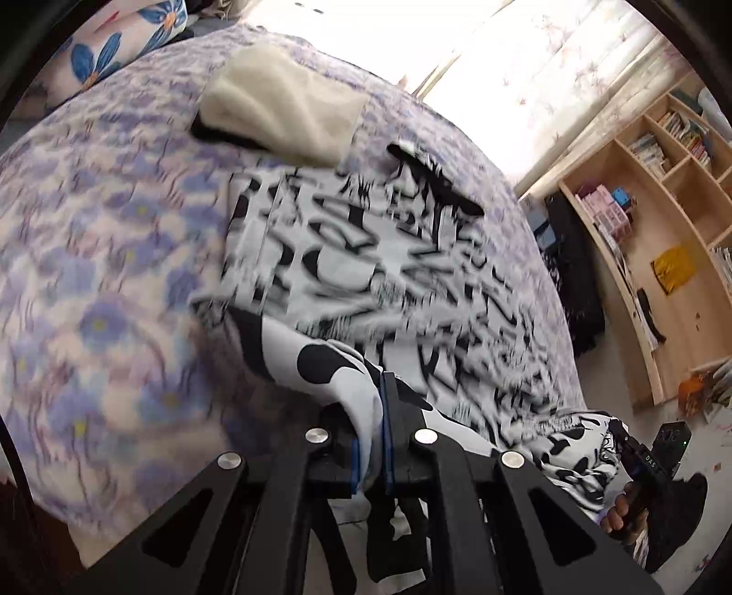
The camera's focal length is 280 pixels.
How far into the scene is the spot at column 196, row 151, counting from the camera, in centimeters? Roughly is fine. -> 30 cm or so.
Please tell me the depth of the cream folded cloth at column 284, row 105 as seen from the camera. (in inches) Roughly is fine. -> Roughly 13 in.
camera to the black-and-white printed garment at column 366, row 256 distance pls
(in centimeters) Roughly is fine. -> Depth: 35 cm.
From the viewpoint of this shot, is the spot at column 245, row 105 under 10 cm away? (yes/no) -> no
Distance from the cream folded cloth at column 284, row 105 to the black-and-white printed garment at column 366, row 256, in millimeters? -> Close to 278 mm.
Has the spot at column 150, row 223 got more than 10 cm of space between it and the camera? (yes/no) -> yes
